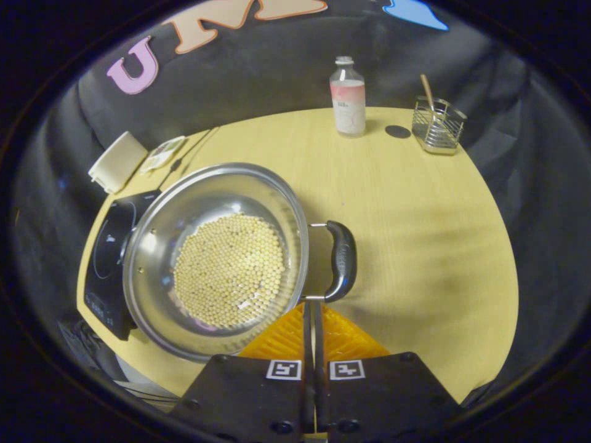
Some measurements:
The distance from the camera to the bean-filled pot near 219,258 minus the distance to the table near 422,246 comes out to 6.2 centimetres.
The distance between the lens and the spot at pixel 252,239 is 28.0 centimetres.
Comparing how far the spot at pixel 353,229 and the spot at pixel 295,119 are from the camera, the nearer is the spot at pixel 353,229.
